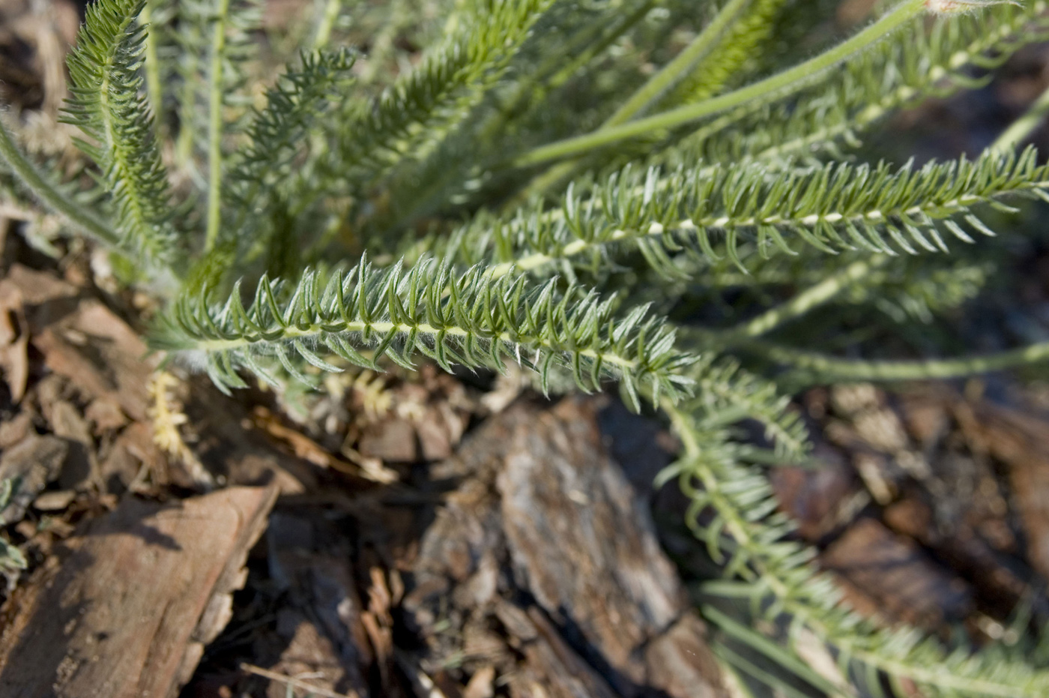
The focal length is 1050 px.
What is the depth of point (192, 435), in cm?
16.6
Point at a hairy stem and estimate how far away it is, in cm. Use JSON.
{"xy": [802, 301], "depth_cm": 19.5}
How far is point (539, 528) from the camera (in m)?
0.183
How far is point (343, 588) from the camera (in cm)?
16.8
